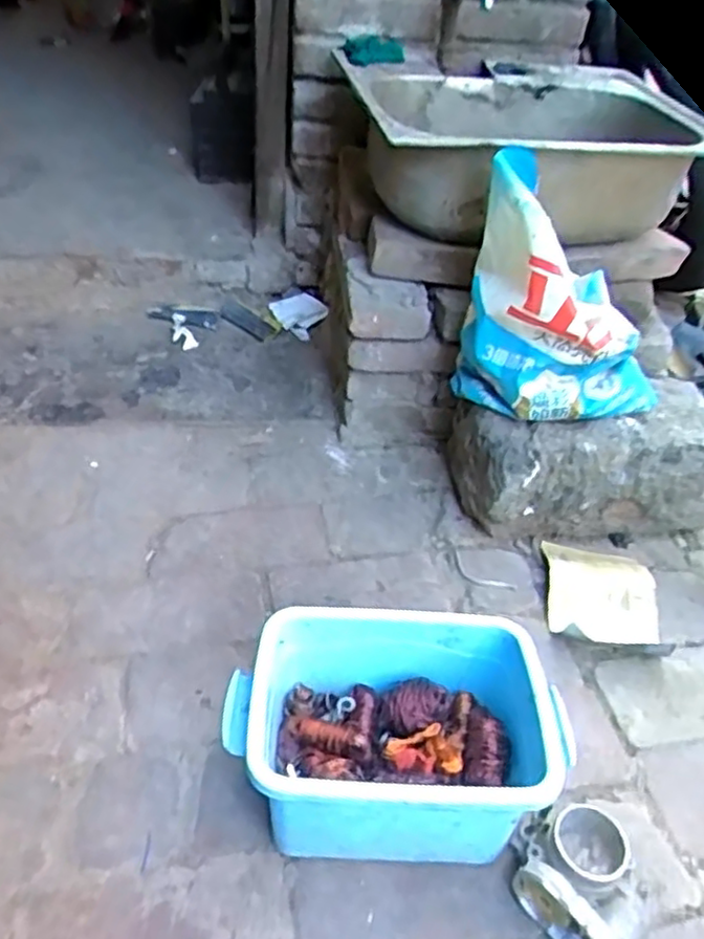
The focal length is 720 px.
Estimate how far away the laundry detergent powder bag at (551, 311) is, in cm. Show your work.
Opposite edges: (523, 147), (523, 420)
Real size ≈ 33.5 cm
Apparent size = 420 - 147 = 273 px
Distance from the camera = focal length · real size / apparent size = 720 · 33.5 / 273 = 88.4 cm
